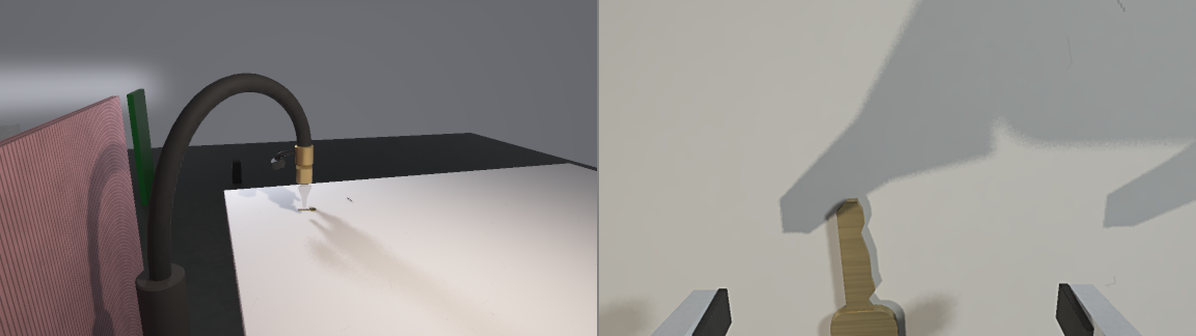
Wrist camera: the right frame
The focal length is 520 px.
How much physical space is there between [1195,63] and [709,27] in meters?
0.118

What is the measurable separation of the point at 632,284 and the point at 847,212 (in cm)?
6.6

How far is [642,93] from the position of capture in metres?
0.128

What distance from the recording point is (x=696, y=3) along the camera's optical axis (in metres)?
0.121

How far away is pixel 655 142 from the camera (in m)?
0.132

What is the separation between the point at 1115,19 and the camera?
0.404 feet

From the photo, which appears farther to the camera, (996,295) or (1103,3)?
(996,295)

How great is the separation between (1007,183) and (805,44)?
0.062 metres

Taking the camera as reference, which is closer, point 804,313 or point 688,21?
point 688,21

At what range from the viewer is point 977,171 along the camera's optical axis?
136 mm

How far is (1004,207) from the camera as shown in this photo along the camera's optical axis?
0.139 meters

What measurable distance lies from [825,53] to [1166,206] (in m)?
0.099

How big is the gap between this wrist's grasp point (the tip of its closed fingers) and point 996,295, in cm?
4.0

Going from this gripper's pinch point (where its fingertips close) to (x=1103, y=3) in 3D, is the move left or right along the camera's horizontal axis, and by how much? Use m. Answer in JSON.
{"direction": "right", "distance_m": 0.049}

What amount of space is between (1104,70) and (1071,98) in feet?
0.034

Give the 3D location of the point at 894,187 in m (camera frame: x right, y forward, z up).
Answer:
(-0.001, 0.137, -0.005)

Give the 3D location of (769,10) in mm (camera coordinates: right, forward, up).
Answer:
(-30, 122, 37)

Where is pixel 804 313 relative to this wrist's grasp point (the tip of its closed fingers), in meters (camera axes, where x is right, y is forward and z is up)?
(-0.026, 0.028, -0.010)

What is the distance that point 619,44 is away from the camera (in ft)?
0.406

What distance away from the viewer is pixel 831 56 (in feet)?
0.411

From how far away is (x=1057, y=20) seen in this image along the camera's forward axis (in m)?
0.123

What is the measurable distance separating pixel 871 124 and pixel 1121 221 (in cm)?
7.3

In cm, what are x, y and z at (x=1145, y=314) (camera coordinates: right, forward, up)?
(7.2, 15.1, -4.3)
